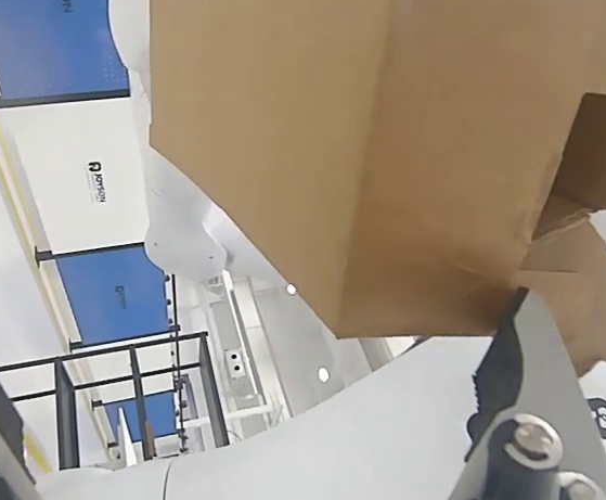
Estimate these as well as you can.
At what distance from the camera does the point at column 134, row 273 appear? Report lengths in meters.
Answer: about 4.448 meters
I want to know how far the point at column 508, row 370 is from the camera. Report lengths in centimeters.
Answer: about 10.6 centimeters
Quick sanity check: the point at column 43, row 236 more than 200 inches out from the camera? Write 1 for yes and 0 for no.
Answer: 0
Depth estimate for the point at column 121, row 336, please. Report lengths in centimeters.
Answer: about 490.4 centimeters
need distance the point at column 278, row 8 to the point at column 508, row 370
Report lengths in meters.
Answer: about 0.093 meters
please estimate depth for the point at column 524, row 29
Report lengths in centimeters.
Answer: about 9.7 centimeters
